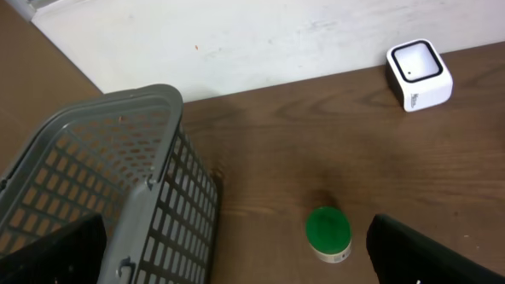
Question: Compute the lateral displacement of the green-lidded jar from the center of the fingertips.
a) left 0.142 m b) right 0.142 m
Answer: b)

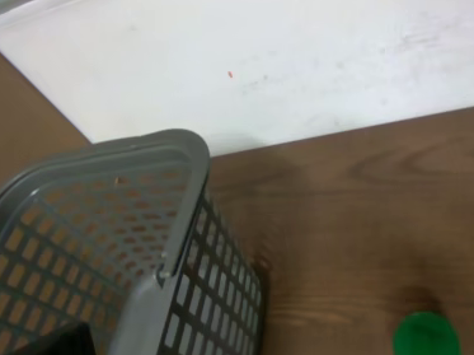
Question: Compute the lateral displacement of the green-lidded jar from the center of the fingertips.
a) left 0.142 m b) right 0.142 m
Answer: b)

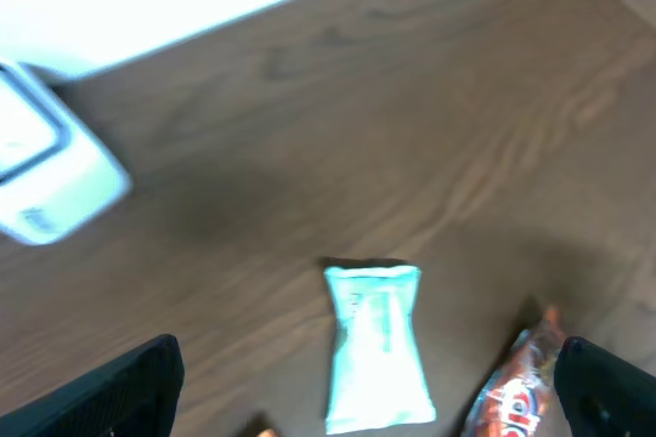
Question: Compute the lateral displacement of the packet seen at column 513, row 399 from the center of the fingertips.
a) right 0.123 m b) left 0.123 m
Answer: a)

